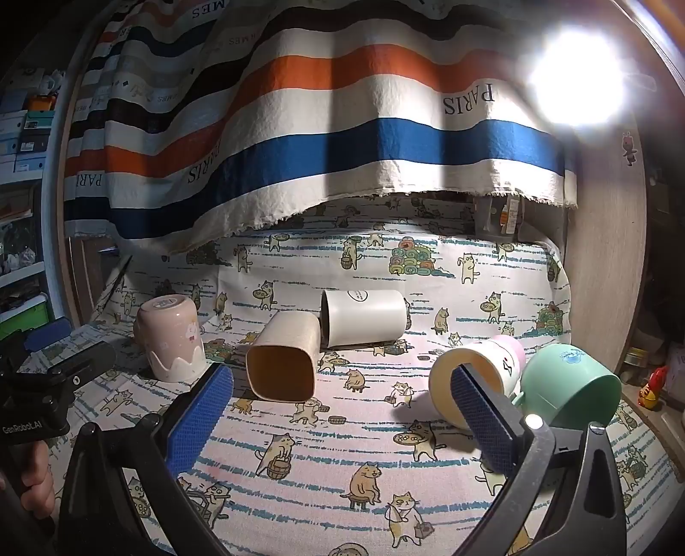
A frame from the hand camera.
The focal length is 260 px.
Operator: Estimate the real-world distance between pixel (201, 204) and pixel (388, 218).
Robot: Somewhere around 356mm.
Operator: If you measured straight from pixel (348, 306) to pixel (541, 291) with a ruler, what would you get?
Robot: About 362mm, straight-line.
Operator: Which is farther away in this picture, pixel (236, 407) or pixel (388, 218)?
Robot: Pixel (388, 218) is more distant.
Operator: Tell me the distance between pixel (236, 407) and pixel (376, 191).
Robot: It comes to 317mm.
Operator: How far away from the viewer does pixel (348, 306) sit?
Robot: It's roughly 342mm from the lens.
